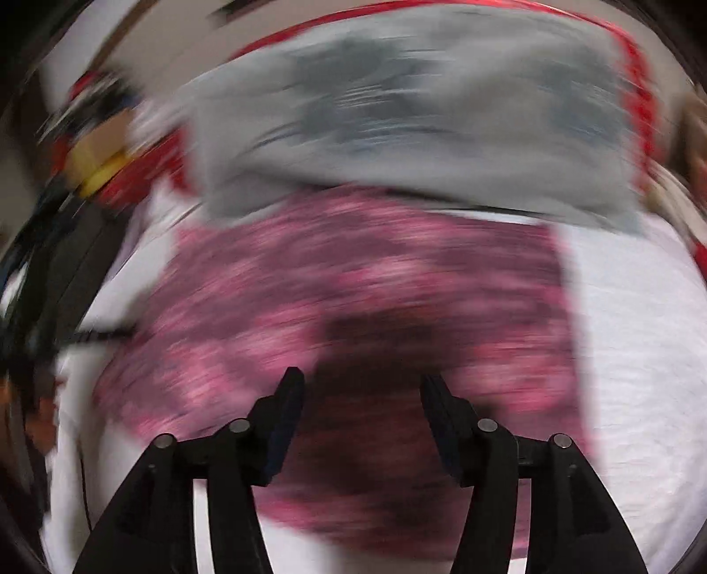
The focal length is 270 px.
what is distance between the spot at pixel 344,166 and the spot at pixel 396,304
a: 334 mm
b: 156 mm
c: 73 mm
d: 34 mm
b
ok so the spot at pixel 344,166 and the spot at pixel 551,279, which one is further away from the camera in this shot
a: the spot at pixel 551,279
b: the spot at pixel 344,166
b
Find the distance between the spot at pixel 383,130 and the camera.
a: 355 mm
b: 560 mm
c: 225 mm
c
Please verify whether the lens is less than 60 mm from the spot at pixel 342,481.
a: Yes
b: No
b
